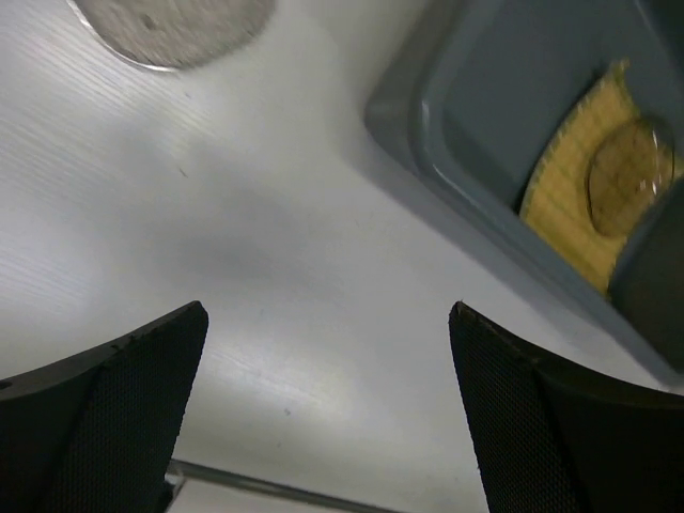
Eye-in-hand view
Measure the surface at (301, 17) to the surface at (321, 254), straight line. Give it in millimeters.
202 millimetres
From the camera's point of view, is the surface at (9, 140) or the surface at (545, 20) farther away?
the surface at (545, 20)
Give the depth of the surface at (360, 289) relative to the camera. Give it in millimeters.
433 millimetres
